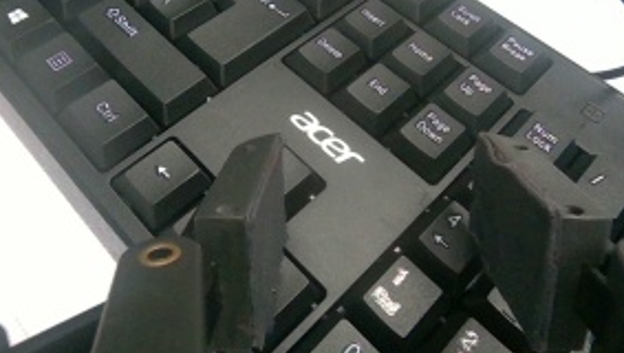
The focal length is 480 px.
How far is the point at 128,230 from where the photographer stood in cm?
11.4

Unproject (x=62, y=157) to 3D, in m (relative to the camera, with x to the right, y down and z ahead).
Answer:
(-0.063, -0.005, 0.124)

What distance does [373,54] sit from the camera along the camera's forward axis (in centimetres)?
13.8

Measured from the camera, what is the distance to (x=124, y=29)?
0.139 metres

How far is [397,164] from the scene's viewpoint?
12.3cm

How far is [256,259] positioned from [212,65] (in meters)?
0.077

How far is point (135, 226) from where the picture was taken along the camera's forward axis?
115 mm

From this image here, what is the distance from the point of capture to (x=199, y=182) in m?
0.119

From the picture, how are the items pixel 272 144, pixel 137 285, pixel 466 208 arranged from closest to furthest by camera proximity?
pixel 137 285 → pixel 272 144 → pixel 466 208

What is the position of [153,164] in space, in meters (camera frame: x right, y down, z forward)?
(-0.038, -0.003, 0.119)

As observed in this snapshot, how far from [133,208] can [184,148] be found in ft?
0.063

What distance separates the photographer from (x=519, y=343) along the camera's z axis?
0.101m

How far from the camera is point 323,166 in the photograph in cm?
12.3

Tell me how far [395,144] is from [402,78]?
0.073 feet

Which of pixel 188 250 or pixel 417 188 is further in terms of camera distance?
pixel 417 188

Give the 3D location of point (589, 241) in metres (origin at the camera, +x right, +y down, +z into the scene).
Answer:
(0.039, 0.009, 0.066)

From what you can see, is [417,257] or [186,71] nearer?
[417,257]

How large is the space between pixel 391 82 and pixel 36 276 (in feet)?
0.340

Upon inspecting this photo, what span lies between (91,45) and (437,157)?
0.103 meters

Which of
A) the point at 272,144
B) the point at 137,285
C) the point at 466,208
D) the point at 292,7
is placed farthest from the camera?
the point at 292,7

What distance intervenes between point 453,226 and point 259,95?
0.062 m

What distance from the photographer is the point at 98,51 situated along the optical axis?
139 mm

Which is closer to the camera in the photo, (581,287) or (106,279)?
(581,287)
